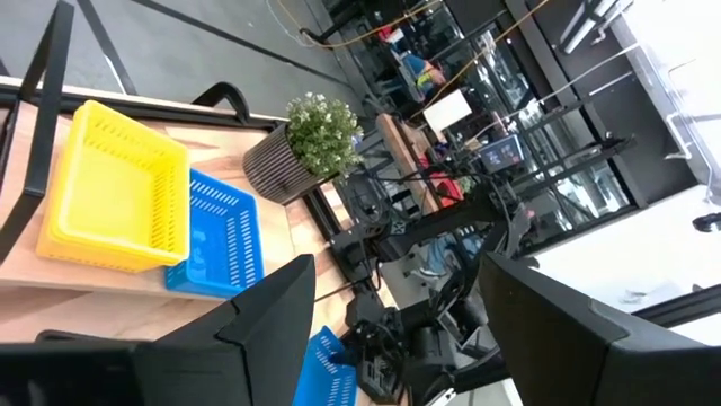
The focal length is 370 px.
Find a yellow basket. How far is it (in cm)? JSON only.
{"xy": [116, 221], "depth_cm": 37.8}
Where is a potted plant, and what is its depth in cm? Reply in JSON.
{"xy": [304, 152], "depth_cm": 66.8}
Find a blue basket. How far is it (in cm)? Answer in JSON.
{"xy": [221, 270], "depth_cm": 49.3}
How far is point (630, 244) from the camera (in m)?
4.11
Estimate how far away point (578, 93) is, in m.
3.92
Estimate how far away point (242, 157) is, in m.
0.74
